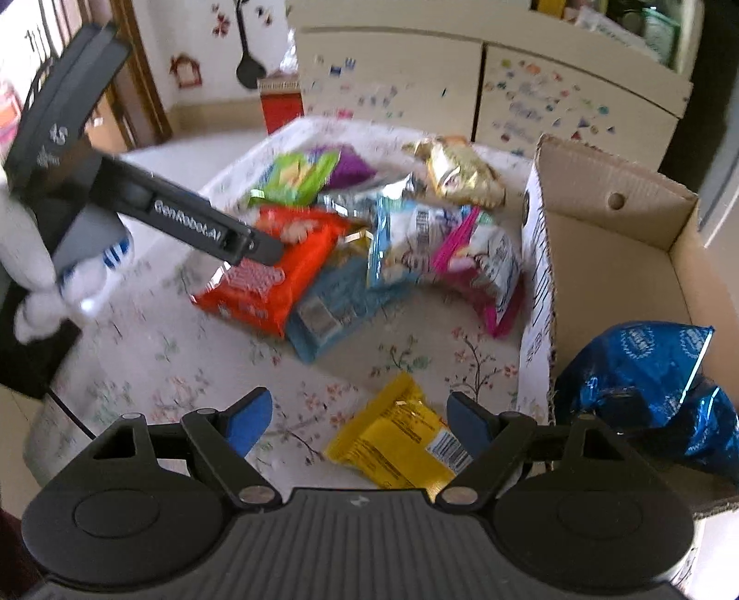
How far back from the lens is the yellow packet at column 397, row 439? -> Depth: 0.184 meters.
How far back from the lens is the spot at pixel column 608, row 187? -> Depth: 0.249 meters.
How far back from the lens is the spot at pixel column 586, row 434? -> Depth: 0.074 meters.
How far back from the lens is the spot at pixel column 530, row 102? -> Depth: 0.332 meters.
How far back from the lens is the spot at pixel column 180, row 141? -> Depth: 1.107 meters.
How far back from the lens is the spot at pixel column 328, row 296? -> Depth: 0.247 meters.
